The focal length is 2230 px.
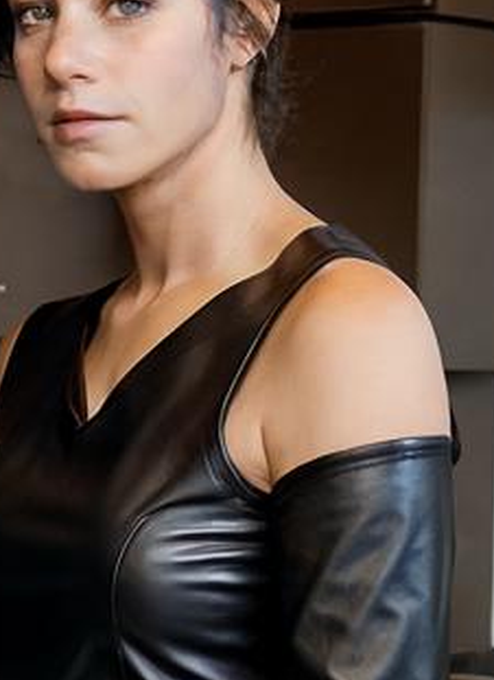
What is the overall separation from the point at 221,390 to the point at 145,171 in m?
0.17

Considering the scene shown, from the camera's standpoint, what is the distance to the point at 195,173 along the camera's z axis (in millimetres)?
1626

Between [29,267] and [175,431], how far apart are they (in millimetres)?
1858

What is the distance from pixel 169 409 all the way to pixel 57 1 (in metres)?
0.30

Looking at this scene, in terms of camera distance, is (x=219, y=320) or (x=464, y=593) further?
(x=464, y=593)

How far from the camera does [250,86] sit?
1.67m

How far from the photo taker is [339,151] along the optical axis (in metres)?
3.21

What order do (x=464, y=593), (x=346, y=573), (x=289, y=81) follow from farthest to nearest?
(x=464, y=593) → (x=289, y=81) → (x=346, y=573)

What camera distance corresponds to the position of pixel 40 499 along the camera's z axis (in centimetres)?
160

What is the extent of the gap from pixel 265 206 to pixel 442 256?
160cm

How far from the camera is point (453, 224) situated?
10.7ft

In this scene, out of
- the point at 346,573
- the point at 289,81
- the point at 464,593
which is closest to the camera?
the point at 346,573

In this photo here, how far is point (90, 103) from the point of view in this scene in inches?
61.4

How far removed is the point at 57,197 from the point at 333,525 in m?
2.04

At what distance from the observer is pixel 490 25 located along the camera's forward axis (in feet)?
10.9

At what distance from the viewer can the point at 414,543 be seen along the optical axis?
1461mm

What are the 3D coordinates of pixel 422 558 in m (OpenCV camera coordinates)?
(0.12, 0.14, 1.47)

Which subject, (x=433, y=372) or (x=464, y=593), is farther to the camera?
(x=464, y=593)

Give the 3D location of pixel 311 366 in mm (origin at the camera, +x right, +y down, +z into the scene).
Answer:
(43, 17, 1487)

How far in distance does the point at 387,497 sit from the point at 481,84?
1.92 m

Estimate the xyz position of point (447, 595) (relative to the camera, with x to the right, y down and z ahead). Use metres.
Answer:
(0.13, 0.17, 1.50)

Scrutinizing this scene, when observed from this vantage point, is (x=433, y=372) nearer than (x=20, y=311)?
Yes

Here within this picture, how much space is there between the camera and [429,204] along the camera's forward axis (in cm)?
317
